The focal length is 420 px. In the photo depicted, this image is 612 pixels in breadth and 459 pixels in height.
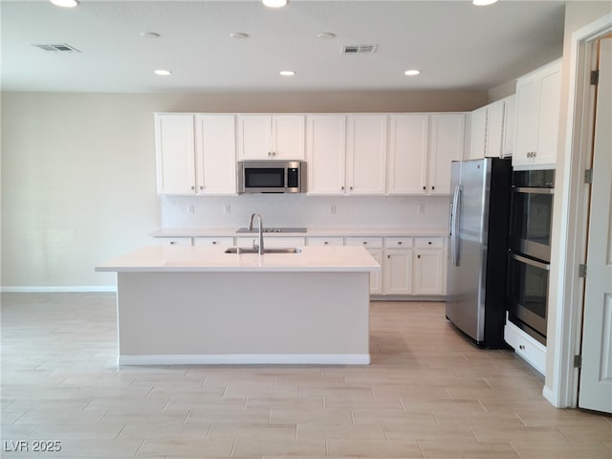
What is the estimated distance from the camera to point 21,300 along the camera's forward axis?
5.53 meters

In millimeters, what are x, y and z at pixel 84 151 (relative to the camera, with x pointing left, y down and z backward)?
(3033, -1068, -5816)

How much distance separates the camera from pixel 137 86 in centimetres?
534

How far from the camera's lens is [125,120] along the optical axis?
5.77 m

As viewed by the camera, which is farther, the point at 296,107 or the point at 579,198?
the point at 296,107

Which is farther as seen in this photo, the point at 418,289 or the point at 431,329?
the point at 418,289

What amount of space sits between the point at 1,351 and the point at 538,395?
4.52m

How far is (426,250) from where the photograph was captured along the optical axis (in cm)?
539

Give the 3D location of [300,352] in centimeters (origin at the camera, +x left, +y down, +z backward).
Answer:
(4, 104, -361)

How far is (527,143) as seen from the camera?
137 inches

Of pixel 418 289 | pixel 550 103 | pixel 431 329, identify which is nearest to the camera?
pixel 550 103

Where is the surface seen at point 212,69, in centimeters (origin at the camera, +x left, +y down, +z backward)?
(97, -166, -441)

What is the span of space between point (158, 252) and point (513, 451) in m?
3.10

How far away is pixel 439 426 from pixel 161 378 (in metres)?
2.09

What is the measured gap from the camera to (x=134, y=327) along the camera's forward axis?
11.7ft

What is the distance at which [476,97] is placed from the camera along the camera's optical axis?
5672mm

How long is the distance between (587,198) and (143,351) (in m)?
3.52

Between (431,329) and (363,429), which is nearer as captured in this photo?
(363,429)

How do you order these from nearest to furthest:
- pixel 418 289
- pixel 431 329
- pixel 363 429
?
pixel 363 429 < pixel 431 329 < pixel 418 289

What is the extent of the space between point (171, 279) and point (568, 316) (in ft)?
9.69

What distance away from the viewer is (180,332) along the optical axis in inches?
141

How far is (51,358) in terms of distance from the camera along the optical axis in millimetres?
3717

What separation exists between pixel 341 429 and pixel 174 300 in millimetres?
1747
